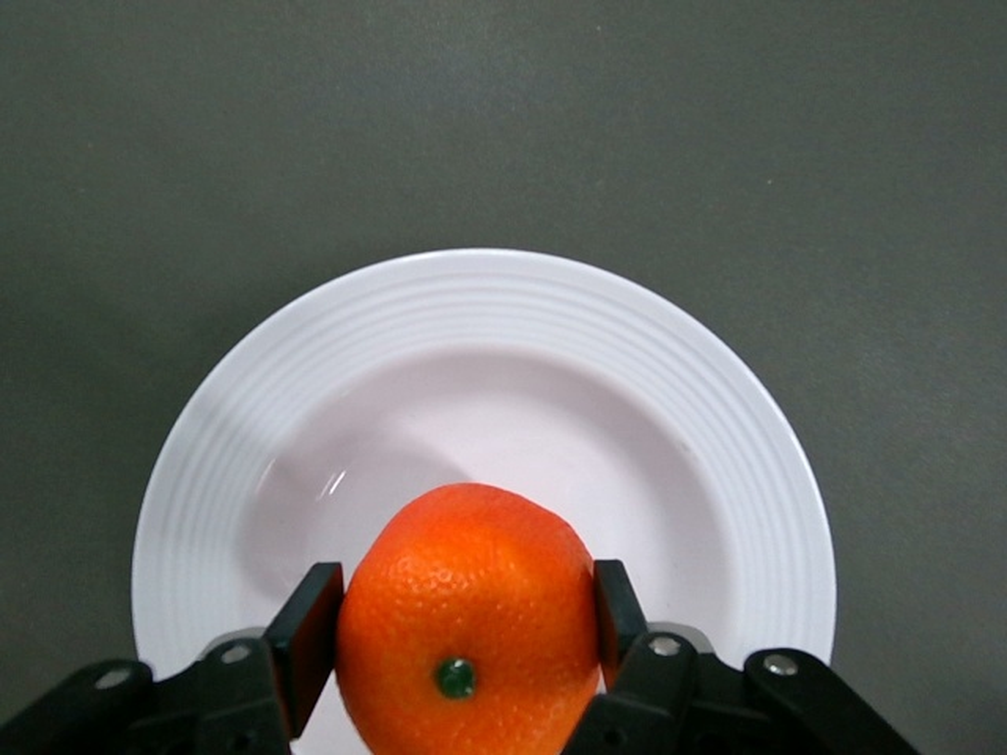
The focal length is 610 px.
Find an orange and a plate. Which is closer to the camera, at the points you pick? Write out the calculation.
Orange: pixel (466, 636), depth ≈ 13.0 cm
Plate: pixel (529, 373), depth ≈ 20.1 cm
Comparison: 13.0 < 20.1
Answer: orange
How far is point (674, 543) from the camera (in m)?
0.21
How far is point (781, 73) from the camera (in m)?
0.21
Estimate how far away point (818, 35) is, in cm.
21.0
